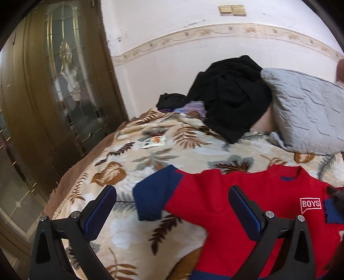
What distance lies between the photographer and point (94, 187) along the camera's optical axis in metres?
0.378

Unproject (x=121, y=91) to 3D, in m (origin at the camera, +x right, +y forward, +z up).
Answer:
(-0.469, 1.085, 0.526)

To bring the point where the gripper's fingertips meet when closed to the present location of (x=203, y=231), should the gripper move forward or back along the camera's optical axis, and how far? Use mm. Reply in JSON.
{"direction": "forward", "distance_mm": 100}

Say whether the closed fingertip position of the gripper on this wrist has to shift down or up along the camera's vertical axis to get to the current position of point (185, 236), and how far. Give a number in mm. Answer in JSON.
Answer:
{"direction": "down", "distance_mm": 148}

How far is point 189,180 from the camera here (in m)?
0.342

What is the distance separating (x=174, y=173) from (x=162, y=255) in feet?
0.737

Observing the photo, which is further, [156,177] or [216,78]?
[216,78]

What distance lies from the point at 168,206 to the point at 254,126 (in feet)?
1.646

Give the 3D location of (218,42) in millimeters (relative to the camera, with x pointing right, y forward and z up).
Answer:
(296, 596, 666)

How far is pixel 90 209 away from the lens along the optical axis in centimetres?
7.2

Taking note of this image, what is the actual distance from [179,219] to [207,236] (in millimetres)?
75

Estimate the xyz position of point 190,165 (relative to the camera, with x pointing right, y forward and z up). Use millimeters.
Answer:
(61, 406, -56)

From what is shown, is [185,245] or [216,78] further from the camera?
[216,78]

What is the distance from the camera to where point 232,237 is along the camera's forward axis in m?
0.195

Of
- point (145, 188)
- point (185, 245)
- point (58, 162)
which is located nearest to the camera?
point (185, 245)

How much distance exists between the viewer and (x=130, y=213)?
0.956 feet

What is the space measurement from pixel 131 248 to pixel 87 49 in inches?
50.24

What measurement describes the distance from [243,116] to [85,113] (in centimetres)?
104.1

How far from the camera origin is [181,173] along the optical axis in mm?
366

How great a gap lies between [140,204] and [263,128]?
568 millimetres

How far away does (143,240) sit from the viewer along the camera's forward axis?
0.228 m

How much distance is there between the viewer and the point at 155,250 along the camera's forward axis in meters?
0.206

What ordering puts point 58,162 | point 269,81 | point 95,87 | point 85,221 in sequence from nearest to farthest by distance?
point 85,221
point 269,81
point 58,162
point 95,87

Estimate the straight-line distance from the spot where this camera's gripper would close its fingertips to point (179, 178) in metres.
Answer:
0.229

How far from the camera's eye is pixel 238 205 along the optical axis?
0.089m

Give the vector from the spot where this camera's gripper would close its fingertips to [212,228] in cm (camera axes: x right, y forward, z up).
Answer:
(8.4, 9.2, -12.9)

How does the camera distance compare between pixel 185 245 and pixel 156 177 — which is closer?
pixel 185 245
